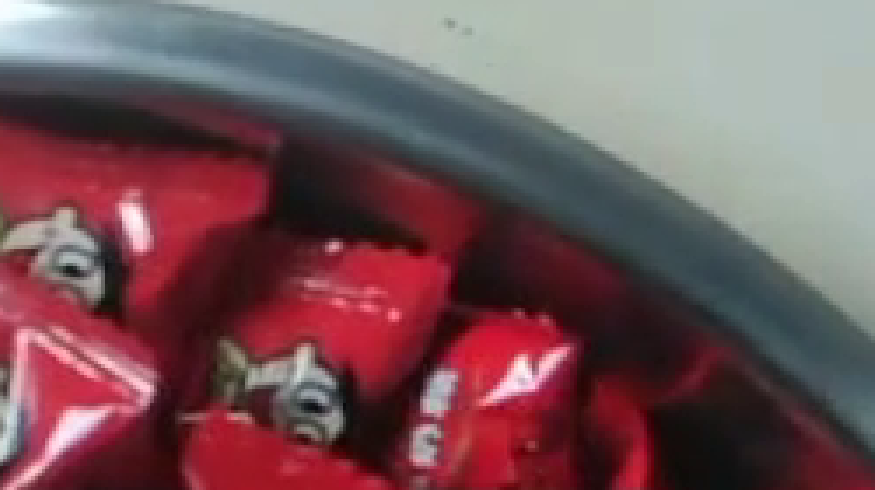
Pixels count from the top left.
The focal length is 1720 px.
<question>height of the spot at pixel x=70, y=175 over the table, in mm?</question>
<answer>It's 26 mm up.</answer>
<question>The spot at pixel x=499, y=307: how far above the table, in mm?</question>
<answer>It's 15 mm up.</answer>
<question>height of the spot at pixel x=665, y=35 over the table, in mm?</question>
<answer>It's 0 mm up.</answer>
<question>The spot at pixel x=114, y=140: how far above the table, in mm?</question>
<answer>It's 27 mm up.</answer>
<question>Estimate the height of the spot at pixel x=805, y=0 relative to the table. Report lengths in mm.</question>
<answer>Its height is 0 mm.</answer>
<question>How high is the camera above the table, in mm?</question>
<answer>It's 181 mm up.</answer>
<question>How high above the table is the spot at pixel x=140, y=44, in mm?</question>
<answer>It's 36 mm up.</answer>
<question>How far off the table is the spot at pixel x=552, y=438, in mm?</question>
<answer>It's 17 mm up.</answer>
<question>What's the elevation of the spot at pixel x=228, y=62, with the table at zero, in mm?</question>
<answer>It's 36 mm up.</answer>
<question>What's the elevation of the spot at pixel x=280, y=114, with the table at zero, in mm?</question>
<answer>It's 35 mm up.</answer>
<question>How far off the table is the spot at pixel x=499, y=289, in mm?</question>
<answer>Its height is 17 mm.</answer>
